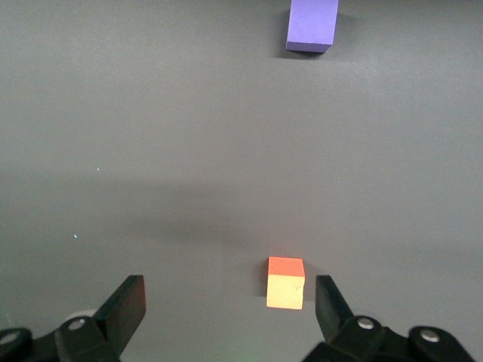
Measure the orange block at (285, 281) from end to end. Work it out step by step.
True span ≈ 8.2 cm
Endpoints: (284, 307), (287, 258)
Span in pixels = sqrt((287 - 284)^2 + (307 - 258)^2) = 49 px
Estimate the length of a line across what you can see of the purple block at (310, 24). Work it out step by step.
True span ≈ 5.9 cm
Endpoints: (289, 22), (334, 27)
Span in pixels = sqrt((334 - 289)^2 + (27 - 22)^2) = 45 px
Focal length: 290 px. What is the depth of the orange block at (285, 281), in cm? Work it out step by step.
Depth = focal length * true span / span in pixels = 290 * 8.2 / 49 = 48.5 cm
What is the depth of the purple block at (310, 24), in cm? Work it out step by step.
Depth = focal length * true span / span in pixels = 290 * 5.9 / 45 = 38.0 cm
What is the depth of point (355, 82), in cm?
44.8
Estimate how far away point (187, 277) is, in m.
0.56
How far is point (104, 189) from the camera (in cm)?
53.8
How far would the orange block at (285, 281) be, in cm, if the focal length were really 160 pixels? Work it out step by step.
Depth = focal length * true span / span in pixels = 160 * 8.2 / 49 = 26.8 cm
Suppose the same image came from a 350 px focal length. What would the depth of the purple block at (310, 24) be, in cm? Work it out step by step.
Depth = focal length * true span / span in pixels = 350 * 5.9 / 45 = 45.9 cm
